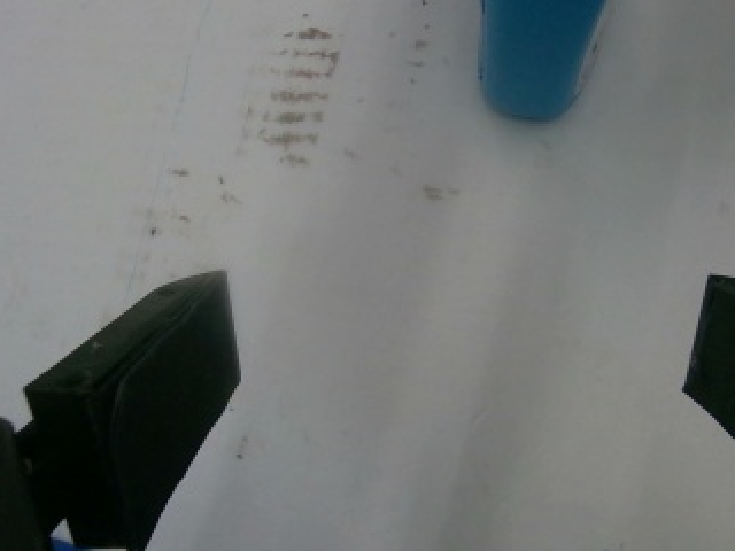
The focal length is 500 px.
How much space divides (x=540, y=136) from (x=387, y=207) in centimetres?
7.7

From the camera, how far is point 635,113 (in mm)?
211

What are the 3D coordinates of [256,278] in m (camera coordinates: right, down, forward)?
(-0.051, 0.002, 0.237)

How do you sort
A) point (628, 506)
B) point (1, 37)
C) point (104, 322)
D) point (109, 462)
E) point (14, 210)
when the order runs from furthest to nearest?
point (1, 37) → point (14, 210) → point (104, 322) → point (628, 506) → point (109, 462)

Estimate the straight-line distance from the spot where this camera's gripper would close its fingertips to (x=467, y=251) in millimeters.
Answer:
110

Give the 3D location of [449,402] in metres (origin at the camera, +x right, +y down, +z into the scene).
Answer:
(0.035, 0.054, 0.209)

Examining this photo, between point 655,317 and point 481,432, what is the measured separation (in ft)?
0.285

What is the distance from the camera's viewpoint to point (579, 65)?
180 mm

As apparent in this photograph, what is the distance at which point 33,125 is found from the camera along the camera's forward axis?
27.9 centimetres

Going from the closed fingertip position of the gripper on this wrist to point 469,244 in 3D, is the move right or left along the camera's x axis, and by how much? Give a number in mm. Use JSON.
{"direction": "right", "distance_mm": 26}

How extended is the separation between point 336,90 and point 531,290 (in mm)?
133

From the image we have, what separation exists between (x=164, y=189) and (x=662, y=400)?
247 millimetres

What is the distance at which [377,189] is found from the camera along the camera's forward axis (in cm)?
23.1

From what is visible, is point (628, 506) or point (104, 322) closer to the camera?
point (628, 506)

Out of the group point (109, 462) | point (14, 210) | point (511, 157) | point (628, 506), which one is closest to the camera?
point (109, 462)

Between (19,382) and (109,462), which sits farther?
(19,382)

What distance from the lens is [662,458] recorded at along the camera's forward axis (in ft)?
0.616

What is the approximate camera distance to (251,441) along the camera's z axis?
0.225 metres

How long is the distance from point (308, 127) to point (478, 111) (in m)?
0.081

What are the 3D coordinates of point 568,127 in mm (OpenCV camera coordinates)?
(90, -67, 216)

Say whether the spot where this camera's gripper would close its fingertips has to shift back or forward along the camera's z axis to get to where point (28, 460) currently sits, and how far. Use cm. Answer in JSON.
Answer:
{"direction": "back", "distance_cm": 4.9}

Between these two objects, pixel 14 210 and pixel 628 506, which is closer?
pixel 628 506

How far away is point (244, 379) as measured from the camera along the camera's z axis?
0.756ft

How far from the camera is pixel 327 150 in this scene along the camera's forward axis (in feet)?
0.787

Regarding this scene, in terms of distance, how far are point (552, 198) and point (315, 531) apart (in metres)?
0.176

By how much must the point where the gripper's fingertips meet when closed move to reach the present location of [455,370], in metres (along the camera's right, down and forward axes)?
(0.018, 0.033, 0.098)

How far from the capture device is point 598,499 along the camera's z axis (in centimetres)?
19.0
